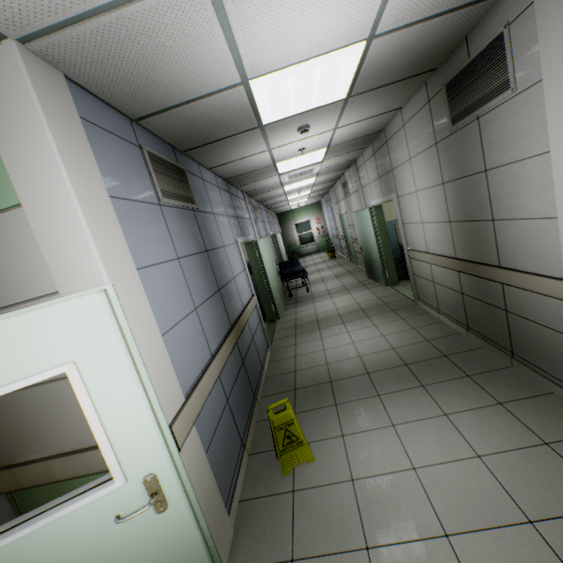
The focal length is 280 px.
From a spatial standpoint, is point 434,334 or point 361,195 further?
point 361,195

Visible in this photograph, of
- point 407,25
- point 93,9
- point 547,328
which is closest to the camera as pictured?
point 93,9

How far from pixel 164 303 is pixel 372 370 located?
284 centimetres

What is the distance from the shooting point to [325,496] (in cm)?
223

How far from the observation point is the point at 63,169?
56.7 inches

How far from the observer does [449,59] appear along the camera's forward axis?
2.81 m

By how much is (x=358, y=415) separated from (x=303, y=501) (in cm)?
105

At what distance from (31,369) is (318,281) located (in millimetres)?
9398

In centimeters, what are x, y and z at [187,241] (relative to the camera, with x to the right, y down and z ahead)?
(-95, -41, 285)

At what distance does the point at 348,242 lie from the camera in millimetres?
11641

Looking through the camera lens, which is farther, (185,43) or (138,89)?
(138,89)

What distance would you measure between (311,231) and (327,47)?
17.3 meters

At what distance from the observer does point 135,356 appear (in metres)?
1.45

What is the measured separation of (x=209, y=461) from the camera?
2.15 metres

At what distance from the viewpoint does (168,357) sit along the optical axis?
1915 millimetres

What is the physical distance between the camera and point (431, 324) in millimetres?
4574

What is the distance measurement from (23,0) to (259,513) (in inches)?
131

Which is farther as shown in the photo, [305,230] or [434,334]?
[305,230]

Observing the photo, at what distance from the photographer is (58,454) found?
1.76 metres

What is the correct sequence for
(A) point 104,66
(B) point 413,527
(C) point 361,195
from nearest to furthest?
(A) point 104,66, (B) point 413,527, (C) point 361,195

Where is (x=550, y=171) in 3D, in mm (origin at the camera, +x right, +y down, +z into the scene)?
(1980, -813, 2074)

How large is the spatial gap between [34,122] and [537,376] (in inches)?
170

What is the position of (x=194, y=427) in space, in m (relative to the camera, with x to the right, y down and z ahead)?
(-0.62, 1.04, 2.01)
